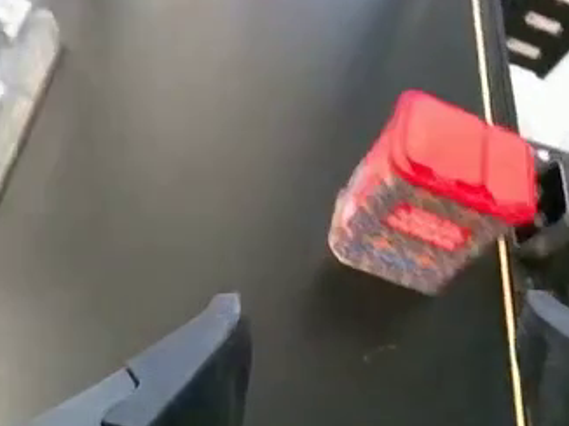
how far in front of the tool tip is the red spice box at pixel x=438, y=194, along the approach
Answer:
12 cm
Tell me which way, left or right, the TCP should go for the red spice box.
Answer:
right
